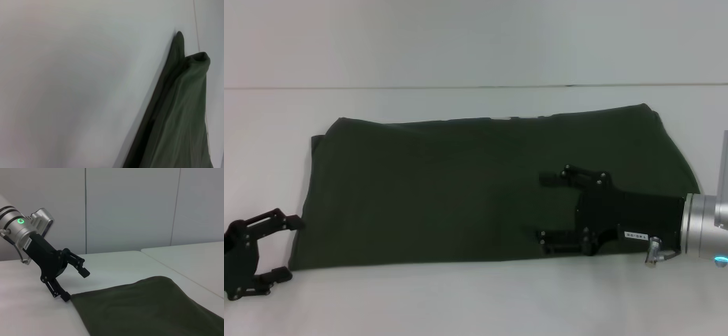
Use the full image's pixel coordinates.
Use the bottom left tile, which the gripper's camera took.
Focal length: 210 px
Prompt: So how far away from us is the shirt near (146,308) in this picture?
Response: It's about 432 millimetres away.

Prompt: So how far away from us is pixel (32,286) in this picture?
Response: It's about 522 millimetres away.

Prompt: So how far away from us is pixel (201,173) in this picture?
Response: It's about 899 millimetres away.

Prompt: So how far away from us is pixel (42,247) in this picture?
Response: It's about 423 millimetres away.

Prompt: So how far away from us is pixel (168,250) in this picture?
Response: It's about 865 millimetres away.

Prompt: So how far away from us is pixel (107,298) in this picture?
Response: It's about 461 millimetres away.

